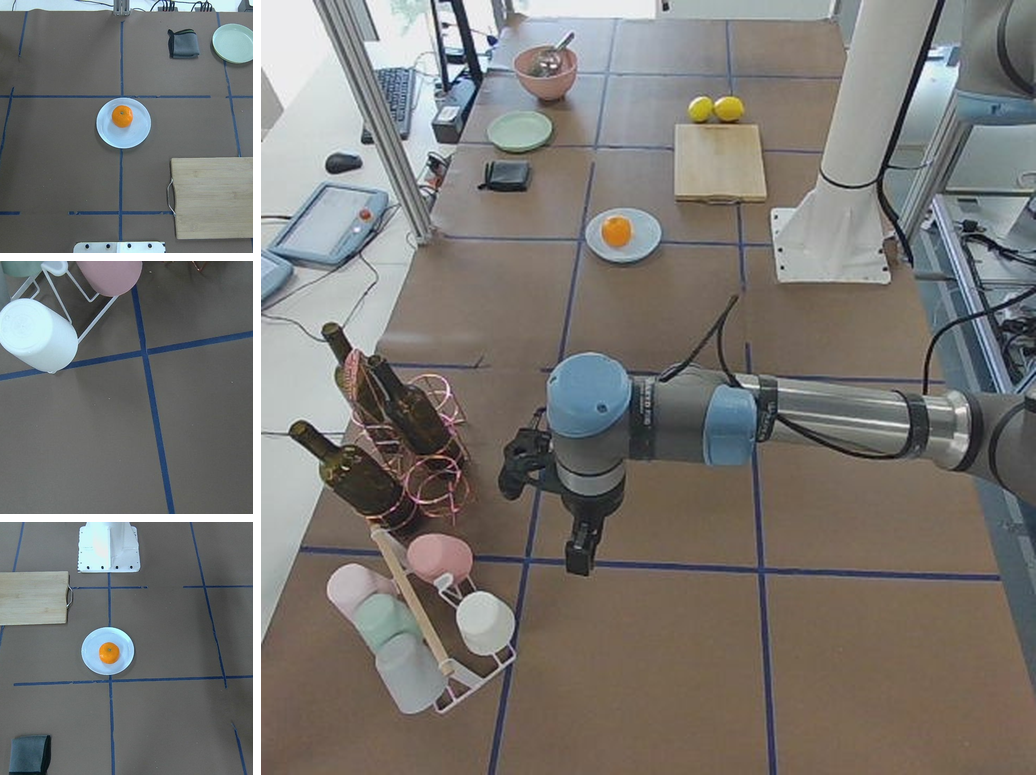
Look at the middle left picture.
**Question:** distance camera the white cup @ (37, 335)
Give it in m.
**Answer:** I'd estimate 0.234 m.

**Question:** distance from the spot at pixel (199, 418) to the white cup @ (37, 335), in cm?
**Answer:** Approximately 27.6 cm.

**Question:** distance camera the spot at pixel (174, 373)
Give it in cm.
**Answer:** 39.5 cm.

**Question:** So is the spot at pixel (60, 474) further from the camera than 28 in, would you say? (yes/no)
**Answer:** no

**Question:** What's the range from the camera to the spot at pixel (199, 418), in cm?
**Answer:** Looks like 39.2 cm.

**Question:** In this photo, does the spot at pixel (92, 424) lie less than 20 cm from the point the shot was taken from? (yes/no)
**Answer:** no

